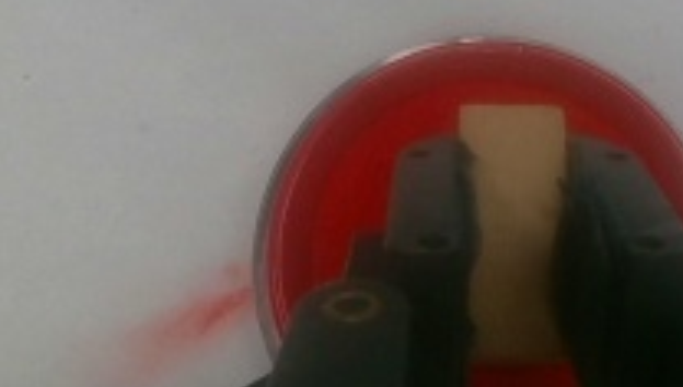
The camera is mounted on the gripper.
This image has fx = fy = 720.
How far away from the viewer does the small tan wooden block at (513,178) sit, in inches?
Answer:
3.9 in
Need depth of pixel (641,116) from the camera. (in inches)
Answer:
4.6 in
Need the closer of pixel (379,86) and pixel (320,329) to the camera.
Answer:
pixel (320,329)
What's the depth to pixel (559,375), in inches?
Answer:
3.7 in
